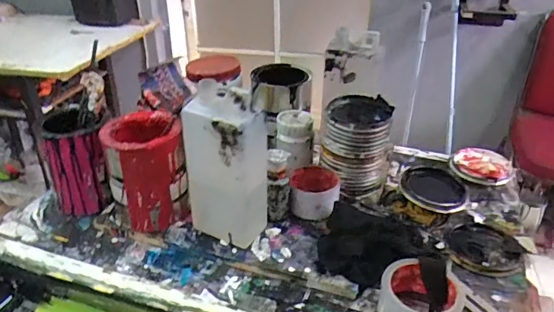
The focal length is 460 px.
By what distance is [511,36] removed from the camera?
78.55 inches

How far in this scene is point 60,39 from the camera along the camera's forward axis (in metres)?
1.910

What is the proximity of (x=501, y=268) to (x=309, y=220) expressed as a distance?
0.890ft

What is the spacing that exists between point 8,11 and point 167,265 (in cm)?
189.5

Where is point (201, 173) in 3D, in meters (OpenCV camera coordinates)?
(-0.100, 0.023, 0.608)

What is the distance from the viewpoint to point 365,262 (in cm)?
62.0

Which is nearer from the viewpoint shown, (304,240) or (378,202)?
(304,240)

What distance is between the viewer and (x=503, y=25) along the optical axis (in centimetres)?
188.2

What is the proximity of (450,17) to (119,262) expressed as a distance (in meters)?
1.681

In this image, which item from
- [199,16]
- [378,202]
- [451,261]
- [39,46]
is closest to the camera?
[451,261]

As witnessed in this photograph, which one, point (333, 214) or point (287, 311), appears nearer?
point (287, 311)

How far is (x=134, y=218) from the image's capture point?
0.658 m

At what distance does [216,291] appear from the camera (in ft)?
1.958

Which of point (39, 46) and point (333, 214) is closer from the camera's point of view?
point (333, 214)

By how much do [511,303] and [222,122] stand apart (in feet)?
1.394

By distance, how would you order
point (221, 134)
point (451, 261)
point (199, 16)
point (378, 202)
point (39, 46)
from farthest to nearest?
point (199, 16), point (39, 46), point (378, 202), point (451, 261), point (221, 134)

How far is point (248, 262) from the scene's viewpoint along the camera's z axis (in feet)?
2.037

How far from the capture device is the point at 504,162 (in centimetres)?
84.4

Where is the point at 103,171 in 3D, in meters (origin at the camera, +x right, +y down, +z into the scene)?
(-0.266, 0.024, 0.703)

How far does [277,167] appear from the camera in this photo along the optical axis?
25.27 inches

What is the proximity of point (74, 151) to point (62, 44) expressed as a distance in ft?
4.648

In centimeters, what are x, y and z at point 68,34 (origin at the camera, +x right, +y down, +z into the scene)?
(-85.6, -49.8, 188.4)

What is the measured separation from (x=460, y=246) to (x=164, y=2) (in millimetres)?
1811
